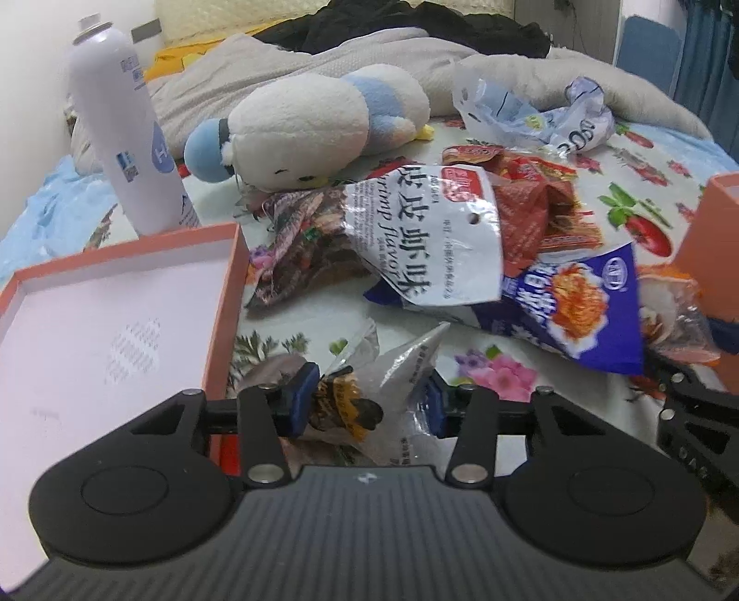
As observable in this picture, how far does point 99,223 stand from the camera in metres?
0.33

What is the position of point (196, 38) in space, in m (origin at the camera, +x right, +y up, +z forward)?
(-0.823, 1.197, 1.159)

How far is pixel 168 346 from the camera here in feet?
0.68

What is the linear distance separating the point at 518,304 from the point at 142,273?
0.968 ft

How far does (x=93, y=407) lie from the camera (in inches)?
6.69

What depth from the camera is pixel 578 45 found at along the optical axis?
52.34 inches

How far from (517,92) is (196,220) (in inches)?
19.17

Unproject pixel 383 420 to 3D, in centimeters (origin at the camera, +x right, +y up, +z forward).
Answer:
(0.5, -5.0, 12.5)

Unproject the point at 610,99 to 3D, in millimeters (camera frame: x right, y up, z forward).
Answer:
(478, 377, 479)

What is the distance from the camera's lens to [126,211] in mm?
231

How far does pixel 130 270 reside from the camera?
25.7 centimetres

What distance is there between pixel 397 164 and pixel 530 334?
237mm

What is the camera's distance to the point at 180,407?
8.3 centimetres

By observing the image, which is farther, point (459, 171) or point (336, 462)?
point (459, 171)

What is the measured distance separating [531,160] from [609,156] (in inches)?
6.99

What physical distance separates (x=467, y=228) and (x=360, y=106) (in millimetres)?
168

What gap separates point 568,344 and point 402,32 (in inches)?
25.34

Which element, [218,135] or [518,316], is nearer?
[518,316]

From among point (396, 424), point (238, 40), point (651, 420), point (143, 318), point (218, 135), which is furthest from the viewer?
point (238, 40)

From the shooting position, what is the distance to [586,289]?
204 millimetres

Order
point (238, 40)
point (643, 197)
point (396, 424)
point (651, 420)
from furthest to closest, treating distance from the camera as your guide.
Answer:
point (238, 40) > point (643, 197) > point (651, 420) > point (396, 424)

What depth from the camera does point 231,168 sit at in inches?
11.13

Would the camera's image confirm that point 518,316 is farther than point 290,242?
No
